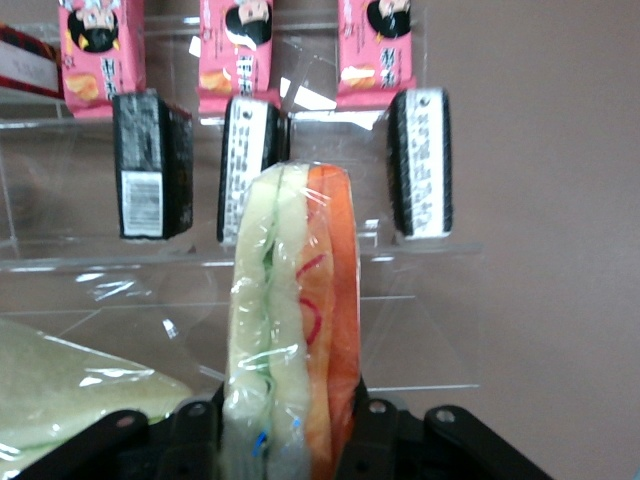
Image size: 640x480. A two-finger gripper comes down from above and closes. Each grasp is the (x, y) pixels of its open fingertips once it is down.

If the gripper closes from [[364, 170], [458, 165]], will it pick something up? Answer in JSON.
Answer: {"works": true}

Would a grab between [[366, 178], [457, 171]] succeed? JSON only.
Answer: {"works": true}

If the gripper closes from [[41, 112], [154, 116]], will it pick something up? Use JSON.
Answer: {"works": false, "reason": "finger_hits_object"}

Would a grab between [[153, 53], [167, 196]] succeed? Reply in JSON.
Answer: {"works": false, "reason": "finger_hits_object"}

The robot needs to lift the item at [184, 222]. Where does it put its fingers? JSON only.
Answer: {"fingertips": [[99, 162], [229, 178]]}

